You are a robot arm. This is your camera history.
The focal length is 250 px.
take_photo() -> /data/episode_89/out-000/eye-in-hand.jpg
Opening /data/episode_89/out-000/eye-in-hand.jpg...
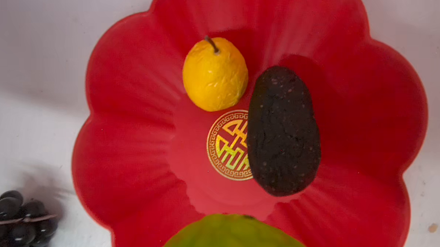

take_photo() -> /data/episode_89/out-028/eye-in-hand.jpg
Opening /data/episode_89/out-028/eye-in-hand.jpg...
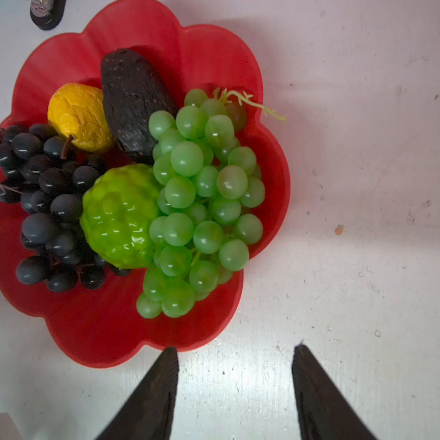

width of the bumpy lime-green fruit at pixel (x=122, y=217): 0.046m
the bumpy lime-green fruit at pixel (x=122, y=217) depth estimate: 0.155m
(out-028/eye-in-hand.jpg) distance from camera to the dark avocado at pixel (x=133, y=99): 0.175m
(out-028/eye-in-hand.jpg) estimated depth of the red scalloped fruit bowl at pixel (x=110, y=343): 0.185m
